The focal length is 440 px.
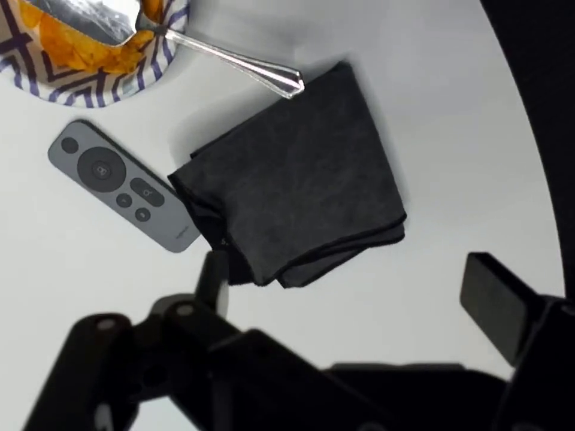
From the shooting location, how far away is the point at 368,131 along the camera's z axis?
363 millimetres

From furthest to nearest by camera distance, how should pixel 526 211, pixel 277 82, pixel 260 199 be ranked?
pixel 526 211 > pixel 260 199 > pixel 277 82

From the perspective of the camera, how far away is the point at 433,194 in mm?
408

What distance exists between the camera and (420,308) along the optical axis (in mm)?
463

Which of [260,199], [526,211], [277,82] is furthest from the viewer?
[526,211]

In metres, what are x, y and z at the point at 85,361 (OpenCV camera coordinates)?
(-0.043, 0.031, 0.091)

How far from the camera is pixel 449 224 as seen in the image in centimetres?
42.4

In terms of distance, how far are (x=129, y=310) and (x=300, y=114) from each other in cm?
25.0

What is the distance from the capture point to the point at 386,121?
37.2cm

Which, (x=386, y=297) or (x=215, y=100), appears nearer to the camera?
(x=215, y=100)

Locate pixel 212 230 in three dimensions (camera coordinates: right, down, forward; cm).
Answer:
(-6.6, 1.3, 38.5)

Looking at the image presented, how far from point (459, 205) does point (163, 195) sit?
10.56 inches

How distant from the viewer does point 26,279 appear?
395mm

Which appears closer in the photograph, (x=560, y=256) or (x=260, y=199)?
(x=260, y=199)

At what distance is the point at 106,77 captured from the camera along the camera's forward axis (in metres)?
0.32

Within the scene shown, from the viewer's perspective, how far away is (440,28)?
34.6cm

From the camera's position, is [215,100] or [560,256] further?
[560,256]

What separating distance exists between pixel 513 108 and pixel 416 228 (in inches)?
5.08

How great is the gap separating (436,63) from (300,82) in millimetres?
116

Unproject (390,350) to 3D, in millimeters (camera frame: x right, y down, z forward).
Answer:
(111, 147, 484)

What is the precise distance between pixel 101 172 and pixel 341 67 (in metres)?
0.21

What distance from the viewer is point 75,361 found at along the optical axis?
9.2 centimetres

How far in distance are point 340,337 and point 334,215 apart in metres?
0.15
